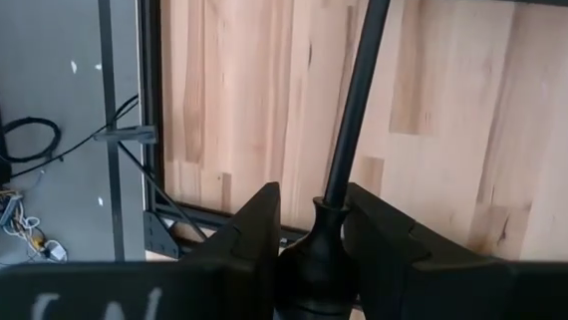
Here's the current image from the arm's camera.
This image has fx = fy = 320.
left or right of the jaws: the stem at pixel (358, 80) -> right
